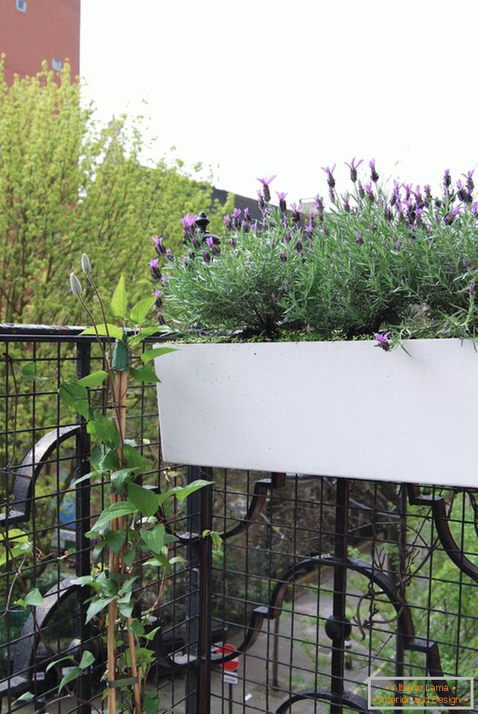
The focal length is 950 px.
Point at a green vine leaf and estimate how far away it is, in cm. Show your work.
Position in the image: (184, 491)
Edges: (158, 499), (213, 481)
Apparent span = sqrt((213 - 158)**2 + (499 - 481)**2) = 58 px
Real span ~ 7.1 cm
Depth = focal length * real span / apparent span = 950 * 7.1 / 58 = 116.3 cm
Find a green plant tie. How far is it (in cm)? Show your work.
Position in the image: (120, 355)
Edges: (118, 371), (123, 330)
Apparent span = sqrt((123 - 118)**2 + (371 - 330)**2) = 41 px
Real span ~ 5.1 cm
Depth = focal length * real span / apparent span = 950 * 5.1 / 41 = 118.2 cm
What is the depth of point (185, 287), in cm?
124.7
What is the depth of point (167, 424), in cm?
128.0
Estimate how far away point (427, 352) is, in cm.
106.8
